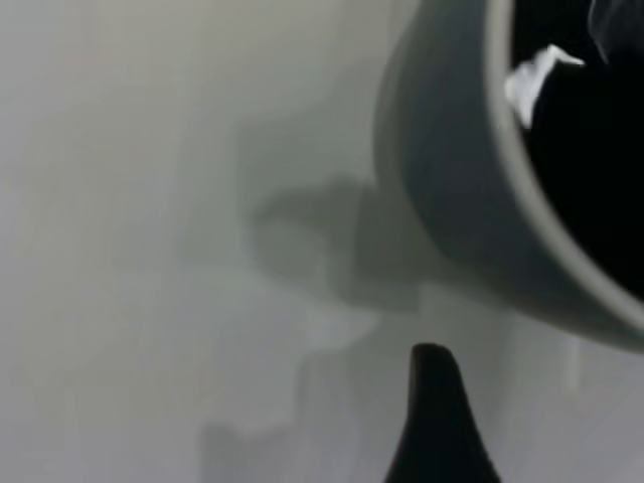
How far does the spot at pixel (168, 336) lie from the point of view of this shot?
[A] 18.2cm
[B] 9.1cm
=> [A] 18.2cm
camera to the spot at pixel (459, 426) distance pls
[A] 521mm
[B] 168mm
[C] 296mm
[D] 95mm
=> [D] 95mm
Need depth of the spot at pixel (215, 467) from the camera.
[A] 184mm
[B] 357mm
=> [A] 184mm
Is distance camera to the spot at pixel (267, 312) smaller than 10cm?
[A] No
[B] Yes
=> [A] No
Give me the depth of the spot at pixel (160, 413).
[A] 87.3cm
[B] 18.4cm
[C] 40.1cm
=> [B] 18.4cm
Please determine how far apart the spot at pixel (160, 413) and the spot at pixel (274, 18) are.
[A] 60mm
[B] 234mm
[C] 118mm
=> [C] 118mm
